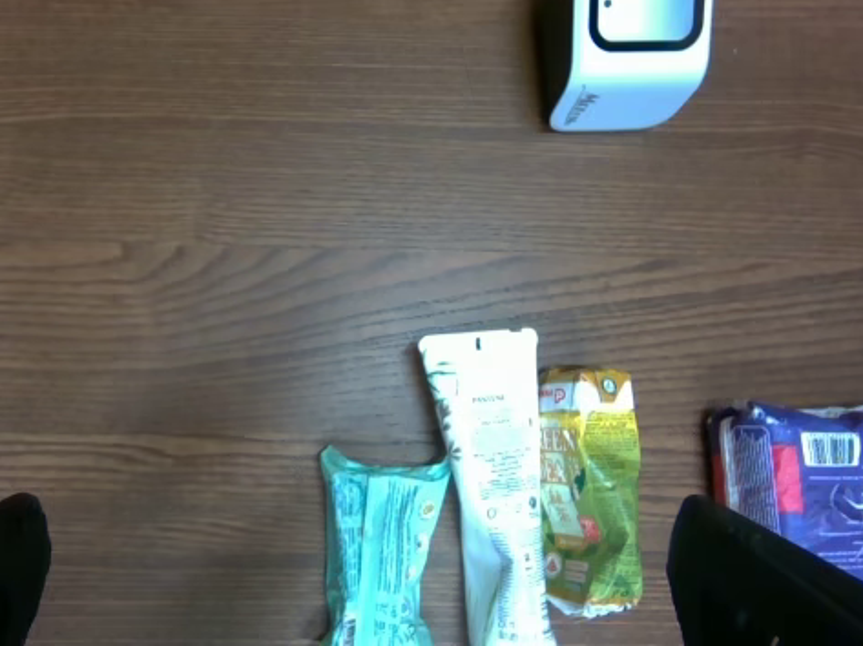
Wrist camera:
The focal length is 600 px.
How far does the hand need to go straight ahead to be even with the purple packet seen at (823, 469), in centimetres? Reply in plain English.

Ignoring sideways offset, the purple packet seen at (823, 469) is ahead of the fingertips along the tool axis by 19.4 centimetres.

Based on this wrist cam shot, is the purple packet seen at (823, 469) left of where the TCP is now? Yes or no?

no

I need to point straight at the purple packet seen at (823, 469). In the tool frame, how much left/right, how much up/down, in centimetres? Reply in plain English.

To center the purple packet seen at (823, 469) on the tool axis, the gripper moves 27.2 centimetres right and 15.3 centimetres down.

